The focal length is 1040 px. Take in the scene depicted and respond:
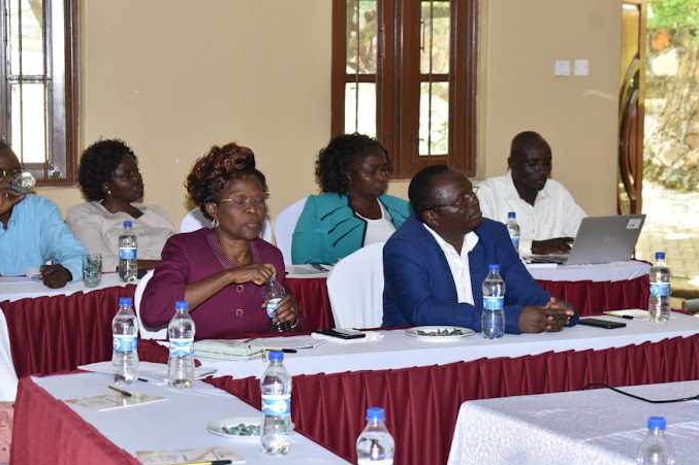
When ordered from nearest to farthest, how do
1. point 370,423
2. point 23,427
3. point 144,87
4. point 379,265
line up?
point 370,423 → point 23,427 → point 379,265 → point 144,87

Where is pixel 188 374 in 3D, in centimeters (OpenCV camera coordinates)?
(-42, 37, 273)

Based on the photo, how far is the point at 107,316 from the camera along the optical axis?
4341 mm

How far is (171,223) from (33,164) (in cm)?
138

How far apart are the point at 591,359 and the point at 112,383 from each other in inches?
58.6

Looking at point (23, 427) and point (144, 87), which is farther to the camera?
point (144, 87)

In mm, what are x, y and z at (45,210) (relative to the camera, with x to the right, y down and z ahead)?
(-1426, -102, 4894)

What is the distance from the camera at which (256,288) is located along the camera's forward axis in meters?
3.54

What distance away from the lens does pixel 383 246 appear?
4.05m

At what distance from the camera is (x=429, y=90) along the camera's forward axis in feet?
24.0

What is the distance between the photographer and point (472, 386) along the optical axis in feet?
10.1

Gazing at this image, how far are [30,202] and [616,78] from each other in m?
4.63

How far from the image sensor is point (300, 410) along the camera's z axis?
2.89 meters

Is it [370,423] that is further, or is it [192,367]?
[192,367]

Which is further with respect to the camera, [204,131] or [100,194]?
[204,131]

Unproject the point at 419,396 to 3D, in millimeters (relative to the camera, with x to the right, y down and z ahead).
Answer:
(202, 473, 3003)

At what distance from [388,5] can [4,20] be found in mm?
2507

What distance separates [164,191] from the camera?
672 centimetres

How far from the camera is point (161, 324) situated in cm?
343

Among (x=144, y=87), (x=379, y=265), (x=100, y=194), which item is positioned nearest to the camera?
(x=379, y=265)

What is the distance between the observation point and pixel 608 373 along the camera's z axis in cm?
330

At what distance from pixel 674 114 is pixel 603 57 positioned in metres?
9.17

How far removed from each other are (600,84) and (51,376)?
19.0ft
